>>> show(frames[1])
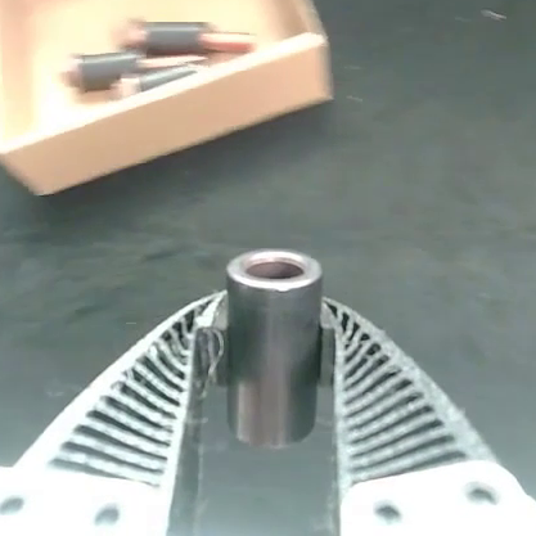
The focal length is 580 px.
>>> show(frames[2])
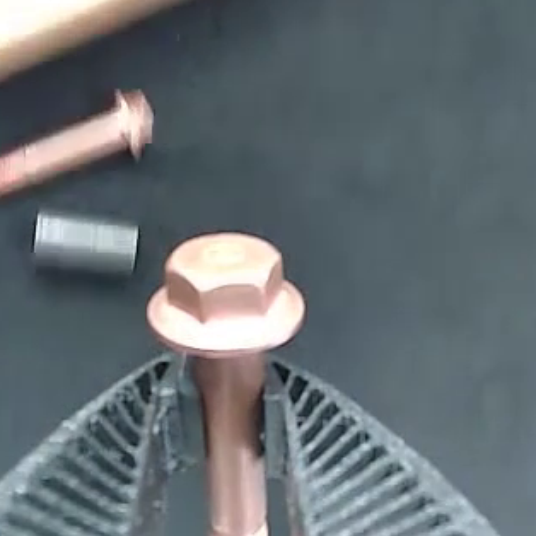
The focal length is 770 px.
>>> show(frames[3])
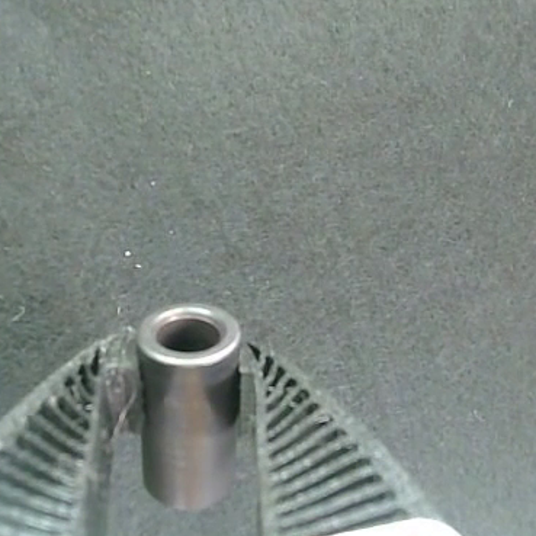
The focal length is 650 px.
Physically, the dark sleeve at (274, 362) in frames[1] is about 42 millimetres in length.
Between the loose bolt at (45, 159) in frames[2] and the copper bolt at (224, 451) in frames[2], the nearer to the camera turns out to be the copper bolt.
